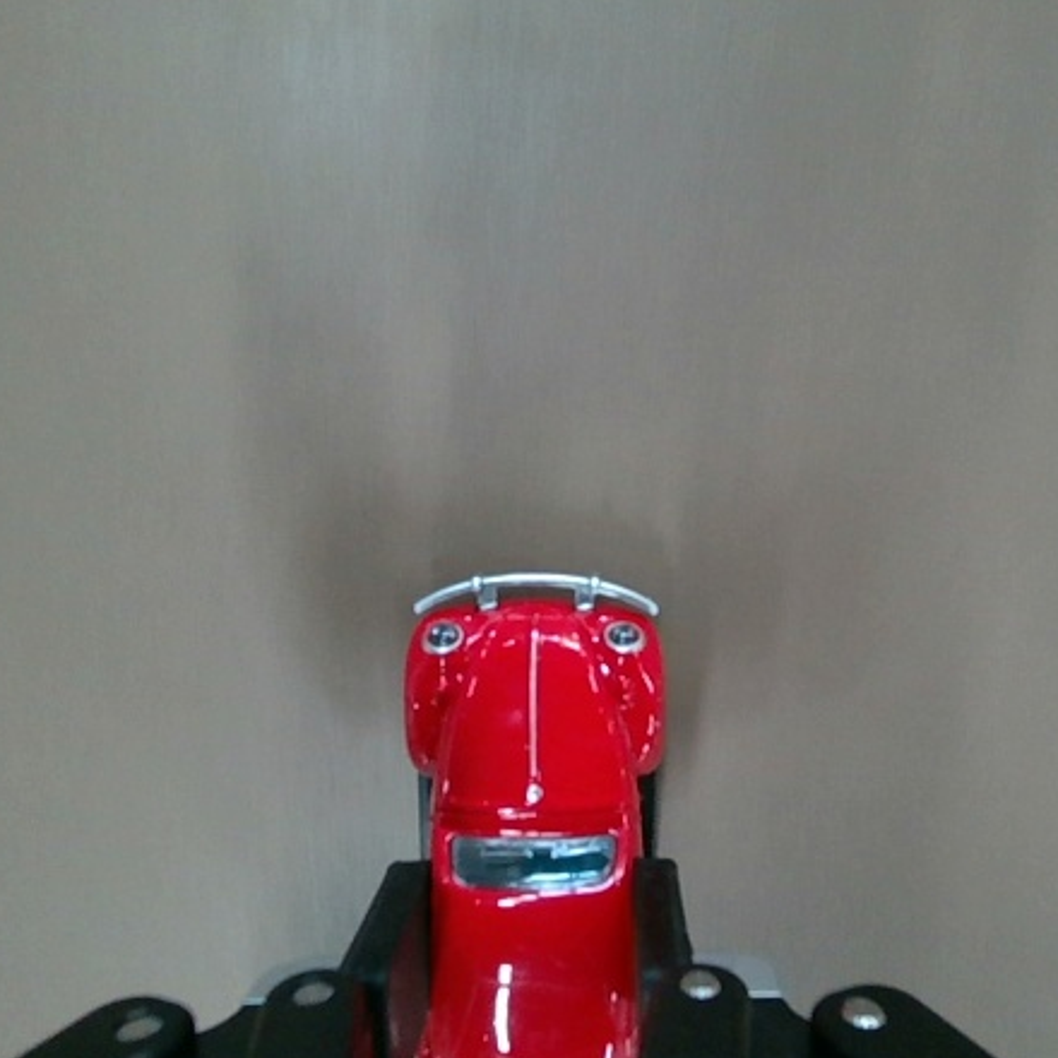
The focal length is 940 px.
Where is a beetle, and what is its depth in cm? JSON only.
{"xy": [532, 693], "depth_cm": 14.1}
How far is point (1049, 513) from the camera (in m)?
0.170
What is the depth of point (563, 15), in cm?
15.1
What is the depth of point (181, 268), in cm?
15.4
